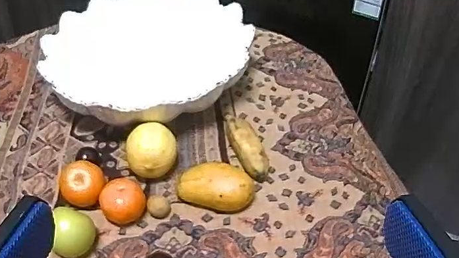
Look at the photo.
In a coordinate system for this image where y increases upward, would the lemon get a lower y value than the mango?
No

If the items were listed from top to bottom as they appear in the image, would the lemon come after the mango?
No

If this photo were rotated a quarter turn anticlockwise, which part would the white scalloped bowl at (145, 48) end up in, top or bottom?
Bottom

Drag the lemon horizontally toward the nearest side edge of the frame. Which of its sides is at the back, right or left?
Right

